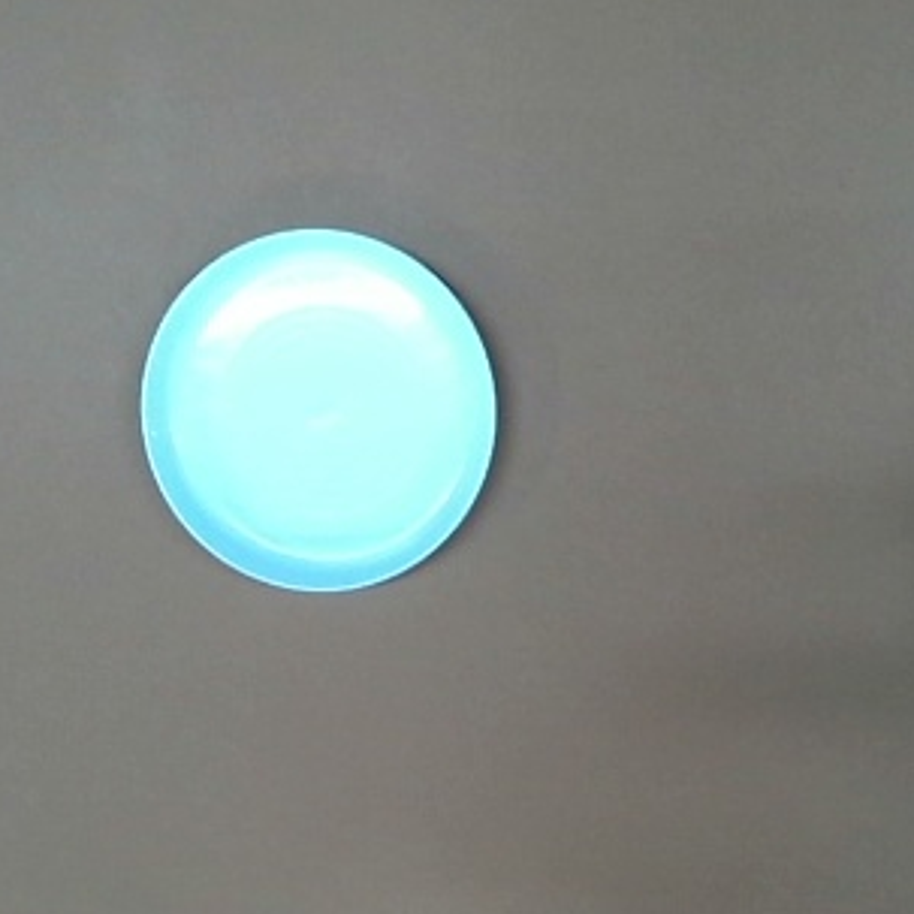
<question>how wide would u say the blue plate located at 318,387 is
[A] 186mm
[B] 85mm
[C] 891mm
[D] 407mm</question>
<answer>A</answer>
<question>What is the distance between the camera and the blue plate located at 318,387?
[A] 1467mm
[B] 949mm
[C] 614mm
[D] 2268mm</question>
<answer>C</answer>
